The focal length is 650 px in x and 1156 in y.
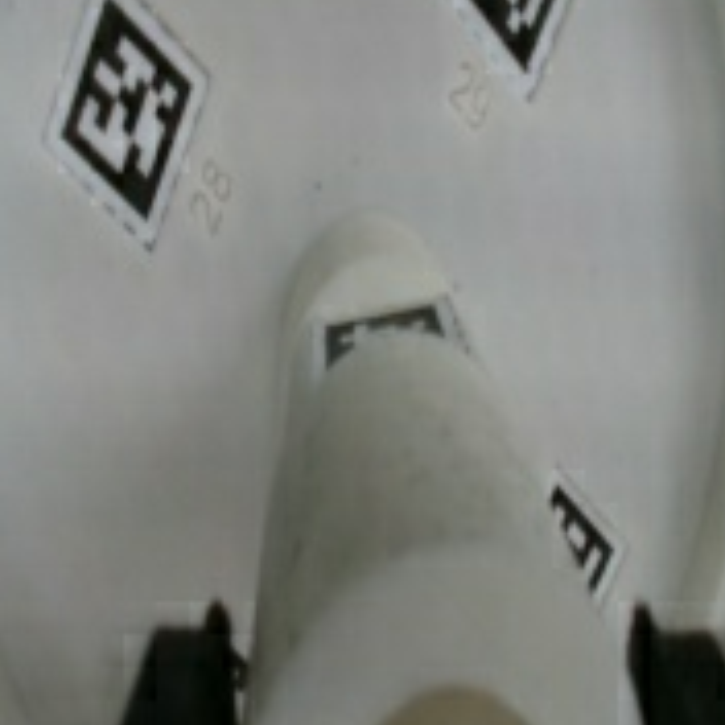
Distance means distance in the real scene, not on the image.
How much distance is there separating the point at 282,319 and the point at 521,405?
6.0cm

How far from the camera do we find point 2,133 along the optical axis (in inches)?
5.46

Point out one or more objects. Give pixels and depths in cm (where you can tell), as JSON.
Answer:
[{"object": "cylinder", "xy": [422, 496]}, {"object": "disc", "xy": [298, 84], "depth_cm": 14.3}]

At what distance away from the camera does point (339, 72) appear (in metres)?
0.143

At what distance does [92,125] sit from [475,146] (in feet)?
0.274

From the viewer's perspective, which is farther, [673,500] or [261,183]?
[673,500]

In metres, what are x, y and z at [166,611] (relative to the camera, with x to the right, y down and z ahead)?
(-0.047, 0.034, 0.161)

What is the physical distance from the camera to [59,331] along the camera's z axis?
14.7cm

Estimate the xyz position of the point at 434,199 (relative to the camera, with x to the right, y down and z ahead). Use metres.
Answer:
(0.017, -0.021, 0.150)

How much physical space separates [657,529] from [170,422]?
0.124 meters

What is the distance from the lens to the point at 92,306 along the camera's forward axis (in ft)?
0.482

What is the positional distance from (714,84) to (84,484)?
156mm

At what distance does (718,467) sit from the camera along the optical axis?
166 millimetres

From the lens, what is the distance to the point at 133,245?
0.477 feet

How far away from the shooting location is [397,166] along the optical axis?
0.486 feet

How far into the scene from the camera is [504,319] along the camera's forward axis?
6.17 inches

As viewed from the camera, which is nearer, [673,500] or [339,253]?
[339,253]
